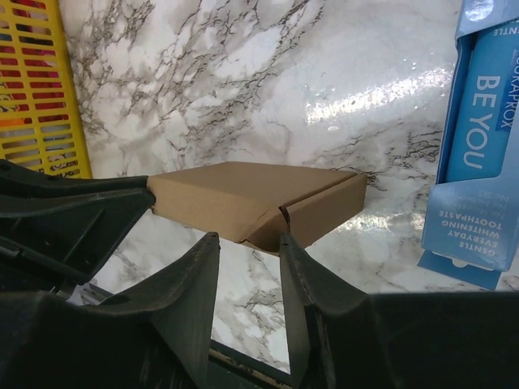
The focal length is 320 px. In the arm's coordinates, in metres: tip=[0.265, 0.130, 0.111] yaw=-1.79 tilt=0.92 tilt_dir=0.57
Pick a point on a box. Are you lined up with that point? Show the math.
Box: at (251, 203)
Going straight down, the gripper lands at: (254, 235)
Offset right in the picture ≈ -0.009 m
Offset up in the picture ≈ 0.012 m
Picture right, in the arm's axes = (cos(yaw), sin(yaw)) = (cos(-1.79), sin(-1.79)) = (-0.217, -0.976)
Picture up, in the arm's axes = (-sin(yaw), cos(yaw)) = (0.976, -0.217)
Move = offset right · picture right + offset up · picture up = -0.009 · (-0.217, -0.976) + 0.012 · (0.976, -0.217) = (0.014, 0.006) m
New position = tip + move = (0.265, 0.130) + (0.014, 0.006) = (0.279, 0.136) m
Distance to move = √(0.014² + 0.006²) = 0.015 m
Lined up (within 0.02 m)? 0.015 < 0.02, so yes
